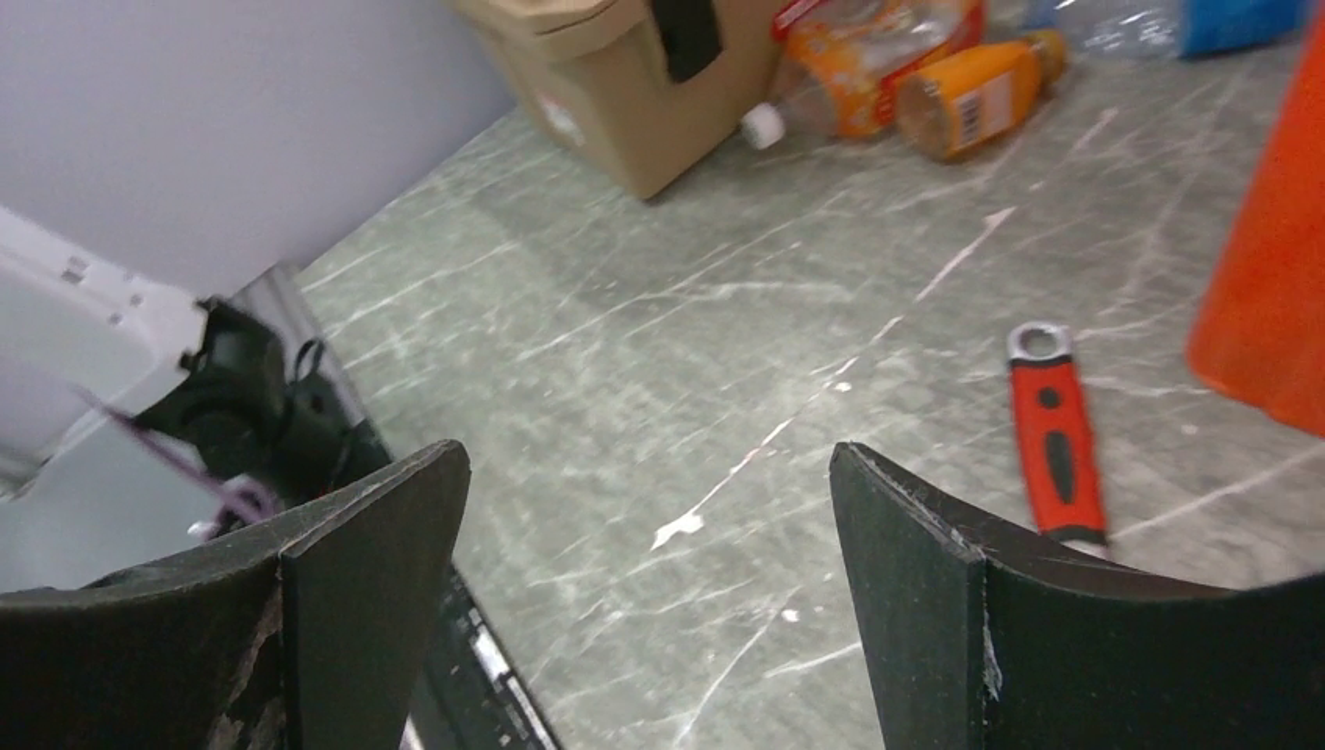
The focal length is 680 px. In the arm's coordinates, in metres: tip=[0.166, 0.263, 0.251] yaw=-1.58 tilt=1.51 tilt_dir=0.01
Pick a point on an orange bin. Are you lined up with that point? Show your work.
Orange bin: at (1258, 335)
Spot straight below the gripper: (822, 687)
Error right in the picture ≈ 0.219 m
Error up in the picture ≈ 0.118 m
Picture right, in the arm's axes = (cos(yaw), sin(yaw)) = (cos(-1.58), sin(-1.58)) = (-0.009, -1.000)
Picture up, in the arm's axes = (-sin(yaw), cos(yaw)) = (1.000, -0.009)
Move = error right · picture right + error up · picture up = 0.219 · (-0.009, -1.000) + 0.118 · (1.000, -0.009) = (0.116, -0.220) m
Target = tip + move = (0.166, 0.263) + (0.116, -0.220) = (0.282, 0.043) m
Length of the move = √(0.116² + (-0.220)²) = 0.249 m
Lined up (within 0.02 m)? 0.249 ≥ 0.02, so no
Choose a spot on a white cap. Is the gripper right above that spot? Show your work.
White cap: at (761, 124)
Spot straight below the gripper: (822, 687)
Error right in the picture ≈ 0.010 m, after correcting for the viewing angle (in raw pixels, the point is left of the landing spot)
Error up in the picture ≈ 0.387 m
Picture right, in the arm's axes = (cos(yaw), sin(yaw)) = (cos(-1.58), sin(-1.58)) = (-0.009, -1.000)
Picture up, in the arm's axes = (-sin(yaw), cos(yaw)) = (1.000, -0.009)
Move = error right · picture right + error up · picture up = 0.010 · (-0.009, -1.000) + 0.387 · (1.000, -0.009) = (0.387, -0.013) m
Target = tip + move = (0.166, 0.263) + (0.387, -0.013) = (0.553, 0.250) m
Length of the move = √(0.387² + (-0.013)²) = 0.387 m
Lined up (within 0.02 m)? 0.387 ≥ 0.02, so no
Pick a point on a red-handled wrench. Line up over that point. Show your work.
Red-handled wrench: at (1055, 444)
Spot straight below the gripper: (822, 687)
Error right in the picture ≈ 0.135 m
Error up in the picture ≈ 0.103 m
Picture right, in the arm's axes = (cos(yaw), sin(yaw)) = (cos(-1.58), sin(-1.58)) = (-0.009, -1.000)
Picture up, in the arm's axes = (-sin(yaw), cos(yaw)) = (1.000, -0.009)
Move = error right · picture right + error up · picture up = 0.135 · (-0.009, -1.000) + 0.103 · (1.000, -0.009) = (0.102, -0.136) m
Target = tip + move = (0.166, 0.263) + (0.102, -0.136) = (0.268, 0.127) m
Length of the move = √(0.102² + (-0.136)²) = 0.170 m
Already lined up (within 0.02 m)? 0.170 ≥ 0.02, so no
